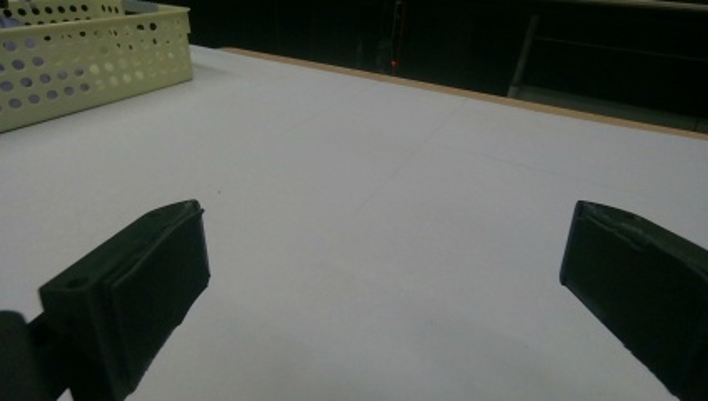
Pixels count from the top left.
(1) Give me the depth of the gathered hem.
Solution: I can't spot any gathered hem.
(2) Locate the basket and estimate the distance from the camera (millimeters).
Solution: (92, 57), 364mm
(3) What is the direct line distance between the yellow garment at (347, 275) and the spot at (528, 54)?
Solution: I can't spot any yellow garment.
(4) Please determine how far apart the spot at (92, 157) and the spot at (77, 311) are.
Solution: about 299mm
(5) So is the spot at (404, 29) further from the camera than 4000mm, would you say? Answer yes or no.
Solution: no
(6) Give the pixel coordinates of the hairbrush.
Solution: This photo doesn't show any hairbrush.
